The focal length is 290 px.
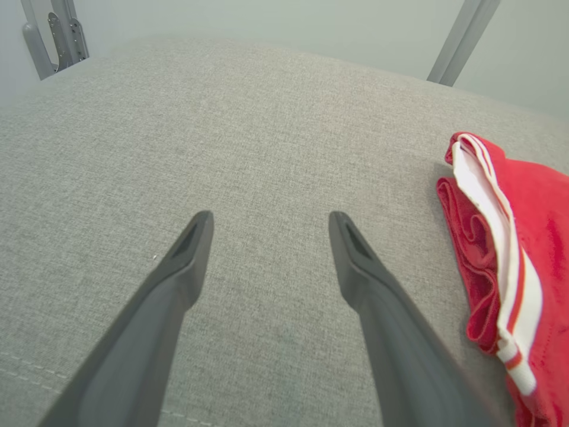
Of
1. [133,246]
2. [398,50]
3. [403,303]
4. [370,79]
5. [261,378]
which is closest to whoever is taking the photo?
[403,303]

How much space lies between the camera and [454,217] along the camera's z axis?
7.88 inches

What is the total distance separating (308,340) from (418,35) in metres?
0.743

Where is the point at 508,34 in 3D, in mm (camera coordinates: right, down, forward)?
(490, -390, 628)

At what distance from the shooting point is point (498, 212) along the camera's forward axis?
0.586 ft

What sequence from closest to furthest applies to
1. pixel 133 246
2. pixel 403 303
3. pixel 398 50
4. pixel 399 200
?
pixel 403 303
pixel 133 246
pixel 399 200
pixel 398 50

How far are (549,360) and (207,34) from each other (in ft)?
1.643

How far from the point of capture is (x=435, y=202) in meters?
0.219

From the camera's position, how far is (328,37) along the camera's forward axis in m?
0.681

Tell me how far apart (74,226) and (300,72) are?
295 millimetres

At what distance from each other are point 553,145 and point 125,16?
93.6 centimetres

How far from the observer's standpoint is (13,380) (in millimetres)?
120

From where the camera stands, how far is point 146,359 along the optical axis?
2.41 inches

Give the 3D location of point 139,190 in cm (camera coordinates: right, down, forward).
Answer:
(-9.5, -1.6, 18.3)

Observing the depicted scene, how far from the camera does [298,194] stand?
0.202 metres

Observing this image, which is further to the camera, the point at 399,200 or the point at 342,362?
the point at 399,200

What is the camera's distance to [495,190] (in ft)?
0.608

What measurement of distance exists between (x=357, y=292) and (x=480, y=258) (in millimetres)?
132

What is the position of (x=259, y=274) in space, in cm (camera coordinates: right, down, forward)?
(-1.4, 3.4, 16.4)

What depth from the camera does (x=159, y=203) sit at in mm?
179

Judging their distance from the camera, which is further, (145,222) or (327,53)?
(327,53)

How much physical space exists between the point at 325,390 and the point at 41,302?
0.148 metres

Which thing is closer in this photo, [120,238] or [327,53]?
[120,238]
